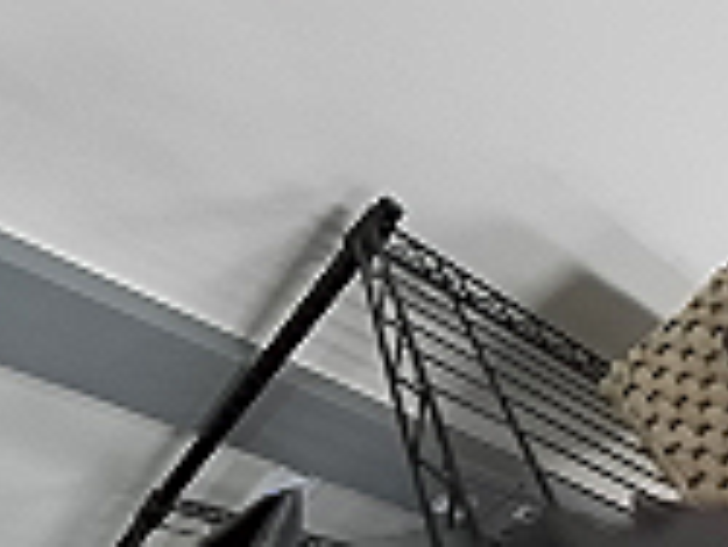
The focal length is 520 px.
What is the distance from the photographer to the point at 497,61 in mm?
474

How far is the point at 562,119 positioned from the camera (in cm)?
51.7

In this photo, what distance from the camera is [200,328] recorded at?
54.5 centimetres

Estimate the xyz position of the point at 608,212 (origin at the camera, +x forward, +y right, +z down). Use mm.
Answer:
(584, 274, -68)

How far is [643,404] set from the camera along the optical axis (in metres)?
0.461

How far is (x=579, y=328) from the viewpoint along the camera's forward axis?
0.669m

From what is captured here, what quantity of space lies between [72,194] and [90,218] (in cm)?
2.5

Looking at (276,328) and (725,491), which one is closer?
(725,491)

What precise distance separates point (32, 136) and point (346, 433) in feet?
1.478

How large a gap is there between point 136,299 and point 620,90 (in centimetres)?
51.5

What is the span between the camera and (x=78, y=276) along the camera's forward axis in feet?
1.596

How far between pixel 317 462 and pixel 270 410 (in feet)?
0.371

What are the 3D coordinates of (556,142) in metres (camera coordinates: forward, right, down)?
(0.529, 0.194, -0.132)

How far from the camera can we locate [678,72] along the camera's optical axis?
1.664ft

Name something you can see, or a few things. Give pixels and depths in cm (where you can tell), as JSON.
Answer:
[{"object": "corner post", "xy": [264, 381], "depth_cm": 54.4}, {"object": "wire tier", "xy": [527, 392]}]

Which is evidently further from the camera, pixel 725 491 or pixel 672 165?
pixel 672 165

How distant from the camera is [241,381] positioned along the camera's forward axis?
21.61 inches
